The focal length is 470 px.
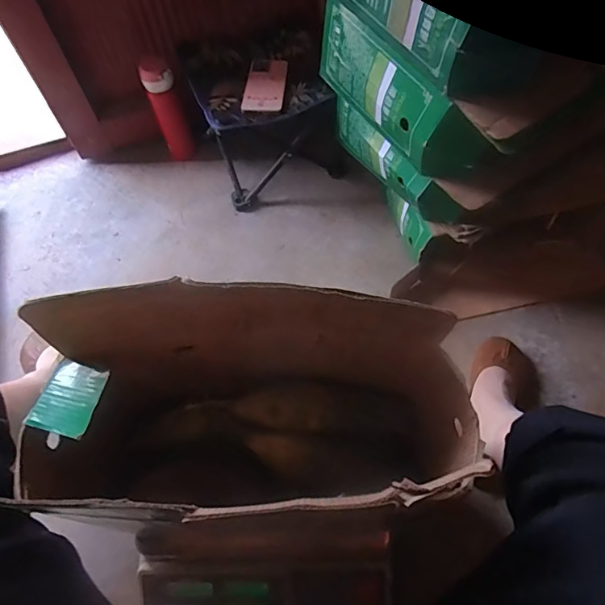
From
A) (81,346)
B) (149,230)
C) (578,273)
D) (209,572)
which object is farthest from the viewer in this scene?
(149,230)

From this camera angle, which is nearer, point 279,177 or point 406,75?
point 406,75

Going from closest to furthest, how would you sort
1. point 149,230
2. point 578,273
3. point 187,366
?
point 187,366, point 578,273, point 149,230

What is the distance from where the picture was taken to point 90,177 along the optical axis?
1078mm

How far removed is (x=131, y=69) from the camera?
0.974 metres

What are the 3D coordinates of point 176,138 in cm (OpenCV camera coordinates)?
(-28.5, -37.1, 106.4)

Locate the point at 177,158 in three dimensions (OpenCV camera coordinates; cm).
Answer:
(-29.3, -33.8, 110.6)

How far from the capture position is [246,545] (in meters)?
0.608

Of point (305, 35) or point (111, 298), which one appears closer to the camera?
point (111, 298)

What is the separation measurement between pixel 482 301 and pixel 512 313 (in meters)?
0.059

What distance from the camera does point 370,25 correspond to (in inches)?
23.99

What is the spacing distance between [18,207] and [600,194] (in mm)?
1166

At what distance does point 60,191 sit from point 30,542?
87.5cm

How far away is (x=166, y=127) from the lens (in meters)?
1.024

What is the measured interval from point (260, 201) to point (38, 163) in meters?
0.555

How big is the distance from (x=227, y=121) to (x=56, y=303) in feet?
1.804

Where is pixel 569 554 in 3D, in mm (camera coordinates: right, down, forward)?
(182, 171, 320)

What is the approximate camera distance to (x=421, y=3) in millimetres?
525

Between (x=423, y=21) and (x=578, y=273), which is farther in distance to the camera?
(x=578, y=273)

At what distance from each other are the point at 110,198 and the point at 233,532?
0.771 m

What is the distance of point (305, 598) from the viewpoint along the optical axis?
60.4 cm

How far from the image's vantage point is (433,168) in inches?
27.16

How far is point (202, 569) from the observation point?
603mm
